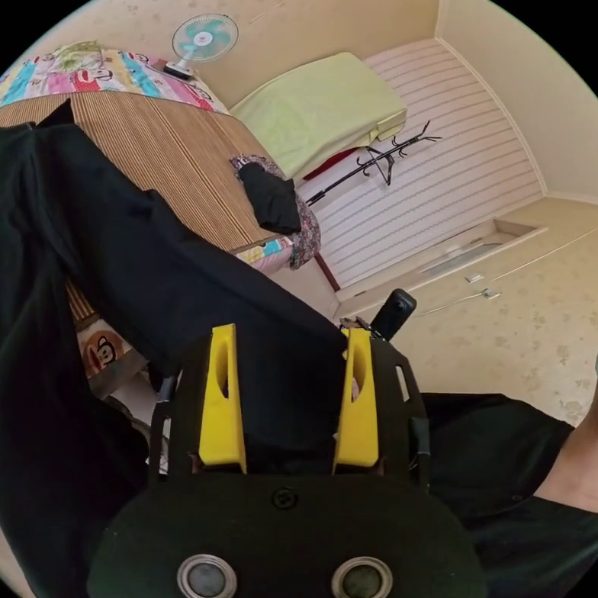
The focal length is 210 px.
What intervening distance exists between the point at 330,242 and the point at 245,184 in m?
1.862

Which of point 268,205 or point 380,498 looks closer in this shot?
point 380,498

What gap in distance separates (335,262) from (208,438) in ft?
8.680

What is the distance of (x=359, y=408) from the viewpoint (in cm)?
7.1

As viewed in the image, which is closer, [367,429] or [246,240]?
[367,429]

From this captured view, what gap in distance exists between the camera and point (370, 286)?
2479 millimetres

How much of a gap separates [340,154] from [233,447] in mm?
2456

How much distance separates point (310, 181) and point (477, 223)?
6.250 feet

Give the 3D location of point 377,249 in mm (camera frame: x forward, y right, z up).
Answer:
(2372, 892, 589)

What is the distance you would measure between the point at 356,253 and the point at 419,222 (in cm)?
81.0

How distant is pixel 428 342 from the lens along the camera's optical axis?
93.5cm

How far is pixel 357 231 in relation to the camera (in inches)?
92.94

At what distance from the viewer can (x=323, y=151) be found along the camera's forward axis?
1.763m

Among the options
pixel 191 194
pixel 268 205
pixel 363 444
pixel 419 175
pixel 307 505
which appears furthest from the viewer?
pixel 419 175

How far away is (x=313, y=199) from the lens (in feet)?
7.544

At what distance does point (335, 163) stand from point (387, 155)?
0.539 m

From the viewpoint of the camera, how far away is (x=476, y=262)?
1296mm

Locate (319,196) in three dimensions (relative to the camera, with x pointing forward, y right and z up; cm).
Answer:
(225.6, 22.2, 113.6)

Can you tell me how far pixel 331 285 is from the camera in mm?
2704

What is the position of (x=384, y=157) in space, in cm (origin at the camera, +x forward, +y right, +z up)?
(184.4, 84.8, 144.8)

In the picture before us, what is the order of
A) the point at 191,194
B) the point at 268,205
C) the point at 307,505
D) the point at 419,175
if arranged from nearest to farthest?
the point at 307,505 → the point at 191,194 → the point at 268,205 → the point at 419,175

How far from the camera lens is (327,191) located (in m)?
2.265
